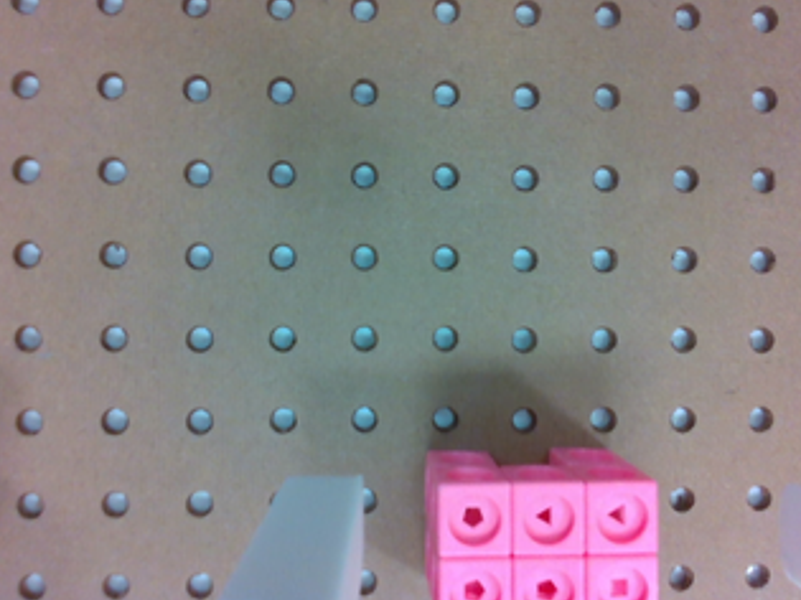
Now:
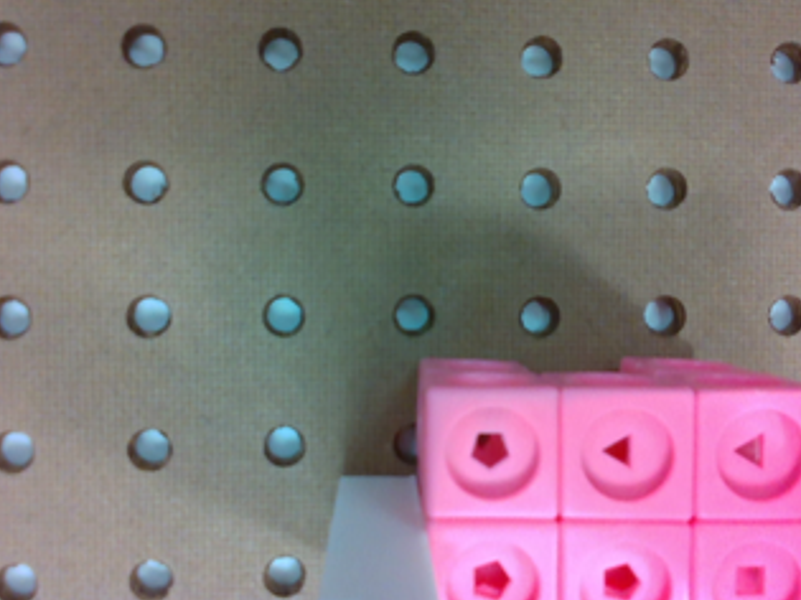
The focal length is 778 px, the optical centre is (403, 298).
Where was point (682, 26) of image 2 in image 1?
[614, 238]
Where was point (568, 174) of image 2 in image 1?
[542, 331]
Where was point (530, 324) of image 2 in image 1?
[518, 424]
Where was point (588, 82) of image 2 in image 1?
[554, 274]
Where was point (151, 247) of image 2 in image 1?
[285, 378]
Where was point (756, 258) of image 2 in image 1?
[662, 383]
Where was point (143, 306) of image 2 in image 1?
[279, 412]
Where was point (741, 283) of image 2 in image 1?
[652, 399]
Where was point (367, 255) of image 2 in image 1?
[416, 382]
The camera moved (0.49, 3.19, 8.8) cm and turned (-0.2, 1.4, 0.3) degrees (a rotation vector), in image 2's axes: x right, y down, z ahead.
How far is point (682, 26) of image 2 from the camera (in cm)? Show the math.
Same point in image 1: (614, 238)
Lens distortion: small
With the camera's turn undone = (614, 238) rotated by (0.2, -1.4, -0.3) degrees = (593, 235)
Shift in y = 235 − 26 = 209 px
Pixels from centre = 235 − 298 = -63 px
Depth = (focal length × move down − pixels from centre × move ahead) ÷ shift = (778 × 3.19 − (-63) × 8.8) ÷ 209 = (2481.82 − (-554.4)) ÷ 209 = 3036.22 ÷ 209 = 14.5 cm
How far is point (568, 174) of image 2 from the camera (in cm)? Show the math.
Same point in image 1: (542, 331)
Lens distortion: small
With the camera's turn undone = (542, 331) rotated by (0.2, -1.4, -0.3) degrees = (523, 327)
Shift in y = 327 − 174 = 153 px
Pixels from centre = 327 − 298 = 29 px
Depth = (focal length × move down − pixels from centre × move ahead) ÷ shift = (778 × 3.19 − 29 × 8.8) ÷ 153 = (2481.82 − 255.2) ÷ 153 = 2226.62 ÷ 153 = 14.6 cm
